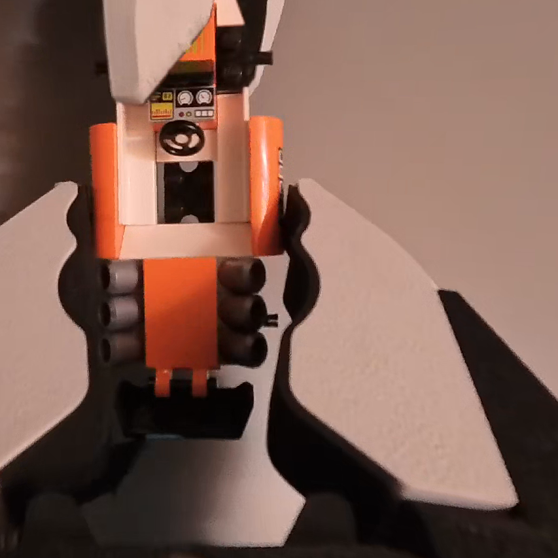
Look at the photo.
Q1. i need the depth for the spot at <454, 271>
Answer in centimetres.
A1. 21.3 cm

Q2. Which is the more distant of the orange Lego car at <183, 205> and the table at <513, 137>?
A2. The table

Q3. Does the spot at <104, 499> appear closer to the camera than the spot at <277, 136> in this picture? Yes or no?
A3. No

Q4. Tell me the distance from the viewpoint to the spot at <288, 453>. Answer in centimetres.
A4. 7.9 cm

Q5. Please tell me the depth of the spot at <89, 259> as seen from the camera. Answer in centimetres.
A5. 11.6 cm

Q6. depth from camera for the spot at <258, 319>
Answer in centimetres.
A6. 11.9 cm

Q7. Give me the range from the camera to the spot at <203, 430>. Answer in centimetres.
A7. 11.7 cm

